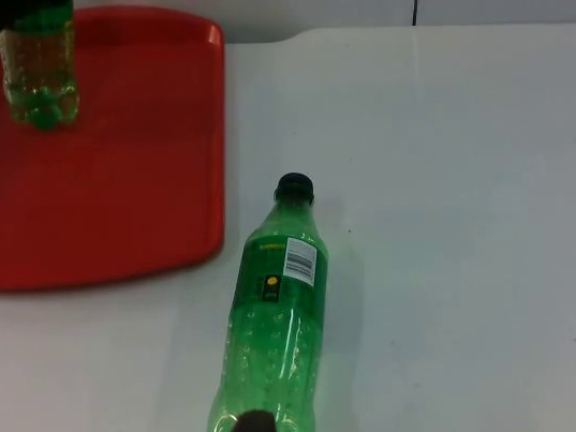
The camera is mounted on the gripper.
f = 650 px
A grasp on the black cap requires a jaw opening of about 3cm.
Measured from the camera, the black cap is 51cm away.
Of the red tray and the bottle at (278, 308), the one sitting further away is the red tray.
